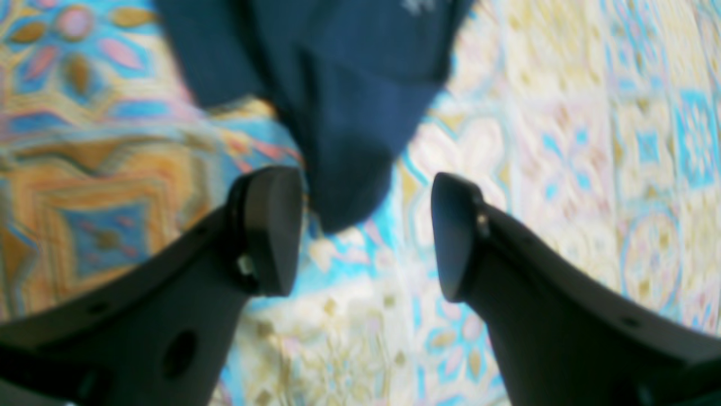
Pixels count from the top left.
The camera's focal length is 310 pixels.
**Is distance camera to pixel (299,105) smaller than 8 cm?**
No.

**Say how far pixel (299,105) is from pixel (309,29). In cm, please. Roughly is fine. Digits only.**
4

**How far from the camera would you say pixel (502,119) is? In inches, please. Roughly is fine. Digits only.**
7

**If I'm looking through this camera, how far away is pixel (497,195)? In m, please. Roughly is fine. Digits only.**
0.19

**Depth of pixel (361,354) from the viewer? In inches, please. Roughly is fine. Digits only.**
6

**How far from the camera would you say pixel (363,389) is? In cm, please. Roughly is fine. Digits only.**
17

